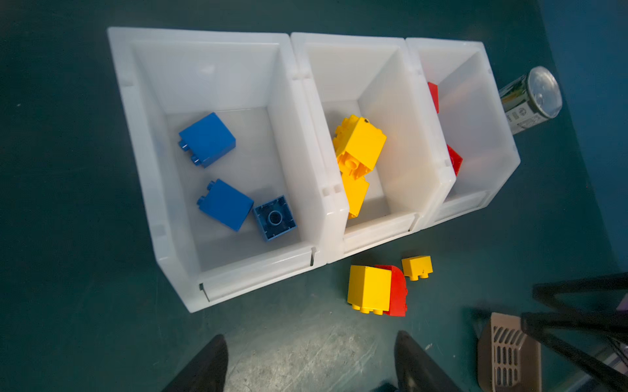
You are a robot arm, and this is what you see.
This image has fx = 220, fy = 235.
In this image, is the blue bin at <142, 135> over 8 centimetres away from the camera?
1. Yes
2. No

1.

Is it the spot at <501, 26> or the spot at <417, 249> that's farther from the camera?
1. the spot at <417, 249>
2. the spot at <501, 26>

2.

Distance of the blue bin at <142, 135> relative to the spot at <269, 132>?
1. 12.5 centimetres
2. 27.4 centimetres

1.

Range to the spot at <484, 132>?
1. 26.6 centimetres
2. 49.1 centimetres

1.

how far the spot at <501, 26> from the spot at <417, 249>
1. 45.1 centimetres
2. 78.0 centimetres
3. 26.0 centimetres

1.

